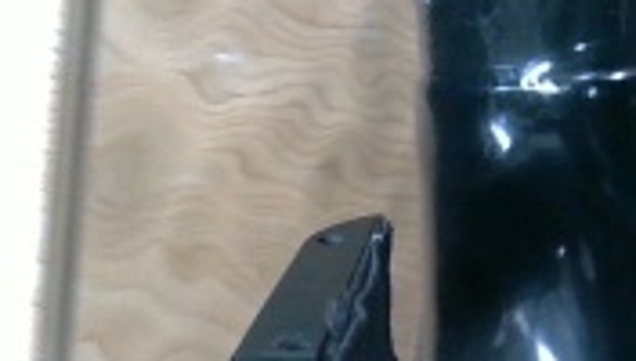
Which is the far one, the point at (204, 12) or the point at (446, 185)?
[1] the point at (446, 185) [2] the point at (204, 12)
[2] the point at (204, 12)

What's the z-distance of the point at (77, 225) from the camera?
[1] 217mm [2] 144mm
[1] 217mm

dist the point at (341, 63) to the point at (207, 333)?
[1] 158mm [2] 72mm [3] 33mm [4] 347mm
[2] 72mm

What depth does the camera see the point at (341, 63) at?
[1] 489mm [2] 278mm [3] 158mm
[3] 158mm

What's the depth to the point at (207, 333)?
[1] 189mm [2] 273mm
[1] 189mm

Can you tell how far the point at (204, 301) is from the camera?
[1] 189mm [2] 86mm
[1] 189mm

Can you tell how far the point at (572, 344) is from the camera?
[1] 71mm [2] 23mm [3] 41mm [4] 125mm
[1] 71mm

The point at (204, 301) is how far from the point at (77, 225)?
[1] 93mm [2] 47mm
[2] 47mm

